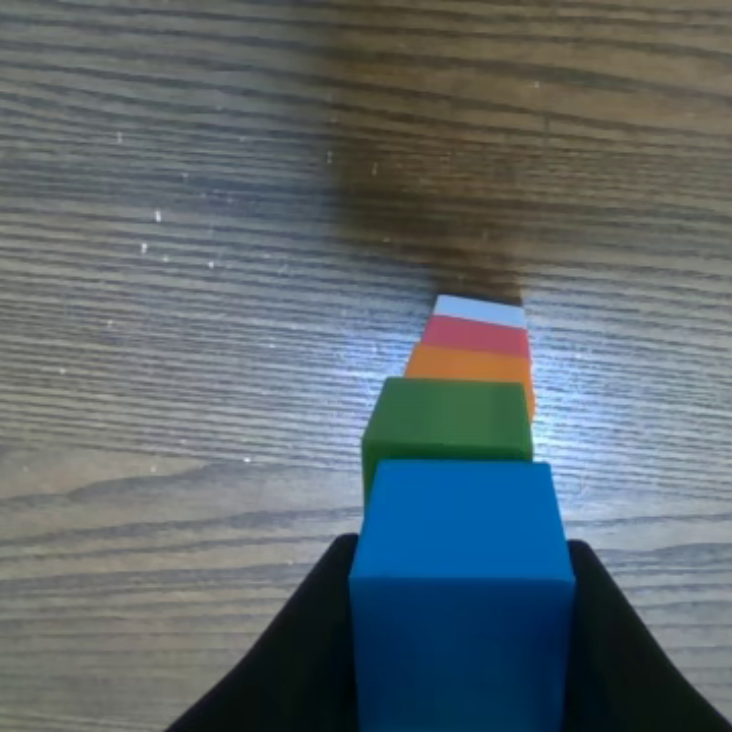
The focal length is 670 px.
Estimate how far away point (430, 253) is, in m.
0.19
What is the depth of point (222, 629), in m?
0.24
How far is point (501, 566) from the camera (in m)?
0.08
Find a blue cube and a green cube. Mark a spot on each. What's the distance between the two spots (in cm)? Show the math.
Blue cube: at (462, 570), depth ~ 7.7 cm
Green cube: at (440, 419), depth ~ 10.9 cm
Offset in the image plane ~ 1.6 cm
Depth offset = 10.9 - 7.7 = 3.2 cm
Distance = sqrt(offset in the image plane**2 + depth offset**2) = sqrt(1.6**2 + 3.2**2) = 3.6 cm
